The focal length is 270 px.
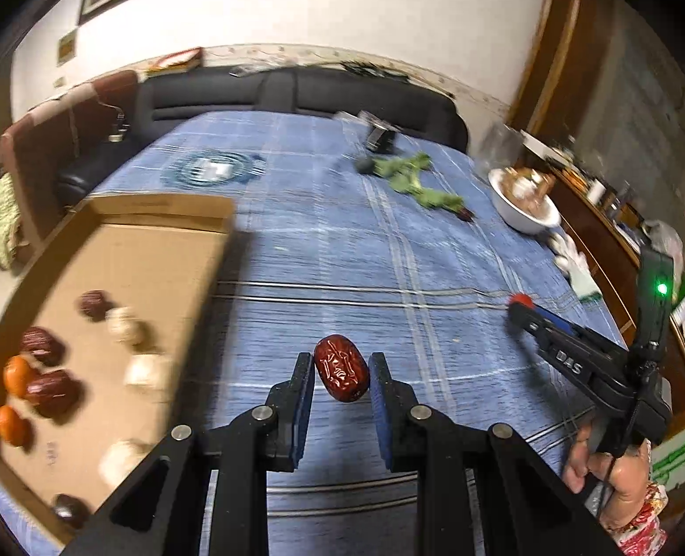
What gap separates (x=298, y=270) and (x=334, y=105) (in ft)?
3.846

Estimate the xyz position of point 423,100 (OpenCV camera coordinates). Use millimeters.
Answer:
(399, -885, 1093)

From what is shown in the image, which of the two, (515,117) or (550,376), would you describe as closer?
(550,376)

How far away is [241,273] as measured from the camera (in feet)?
0.720

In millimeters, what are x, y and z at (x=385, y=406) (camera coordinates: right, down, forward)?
(14, 43, 82)

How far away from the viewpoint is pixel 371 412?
16.1 centimetres

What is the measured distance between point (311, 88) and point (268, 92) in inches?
8.05

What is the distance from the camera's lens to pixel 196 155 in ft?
1.186

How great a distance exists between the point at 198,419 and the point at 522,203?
0.513m

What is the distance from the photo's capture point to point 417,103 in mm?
1098

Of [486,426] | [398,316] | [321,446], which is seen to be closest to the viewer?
[321,446]

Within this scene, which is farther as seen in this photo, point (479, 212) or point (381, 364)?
point (479, 212)

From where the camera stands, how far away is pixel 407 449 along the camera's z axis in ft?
0.212

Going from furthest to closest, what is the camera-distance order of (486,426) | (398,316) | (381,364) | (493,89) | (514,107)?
(493,89) > (514,107) > (398,316) > (486,426) > (381,364)

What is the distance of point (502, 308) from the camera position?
251mm

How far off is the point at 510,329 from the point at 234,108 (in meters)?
1.394

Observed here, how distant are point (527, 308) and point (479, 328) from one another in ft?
0.172

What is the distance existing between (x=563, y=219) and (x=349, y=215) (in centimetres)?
83.7

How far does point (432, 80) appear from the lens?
1151 mm

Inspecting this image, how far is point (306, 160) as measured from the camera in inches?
15.59

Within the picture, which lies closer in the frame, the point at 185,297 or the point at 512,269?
the point at 185,297

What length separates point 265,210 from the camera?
0.941 ft

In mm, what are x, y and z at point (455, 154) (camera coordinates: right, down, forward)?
(282, -312, 584)
